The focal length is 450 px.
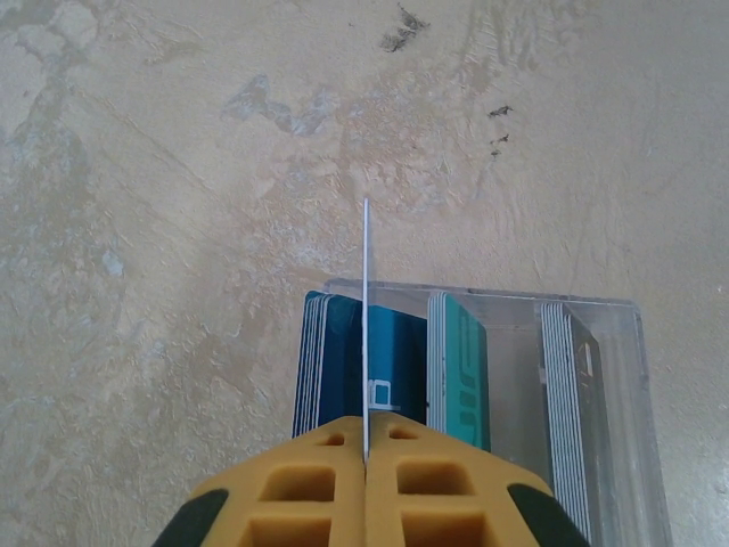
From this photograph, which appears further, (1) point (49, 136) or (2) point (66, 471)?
(1) point (49, 136)

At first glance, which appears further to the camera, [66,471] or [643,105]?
[643,105]

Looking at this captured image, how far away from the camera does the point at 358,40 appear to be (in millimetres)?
249

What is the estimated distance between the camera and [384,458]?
7.1cm

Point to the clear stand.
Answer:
(598,341)

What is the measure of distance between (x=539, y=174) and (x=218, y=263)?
15.9cm

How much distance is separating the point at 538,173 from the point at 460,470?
17.6 cm

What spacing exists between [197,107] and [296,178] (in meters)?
0.08

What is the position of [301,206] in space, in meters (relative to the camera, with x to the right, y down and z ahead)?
(-0.029, -0.031, 0.218)

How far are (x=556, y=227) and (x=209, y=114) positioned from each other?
0.621 ft

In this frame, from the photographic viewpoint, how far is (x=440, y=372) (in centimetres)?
12.3

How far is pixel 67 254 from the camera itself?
8.78 inches

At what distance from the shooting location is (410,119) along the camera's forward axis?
228mm

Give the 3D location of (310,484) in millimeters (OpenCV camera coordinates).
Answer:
(-8, 35, 72)

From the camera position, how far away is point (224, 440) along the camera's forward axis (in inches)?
7.29

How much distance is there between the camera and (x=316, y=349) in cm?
11.9

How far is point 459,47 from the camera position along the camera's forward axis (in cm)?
24.0

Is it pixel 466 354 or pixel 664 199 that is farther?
pixel 664 199
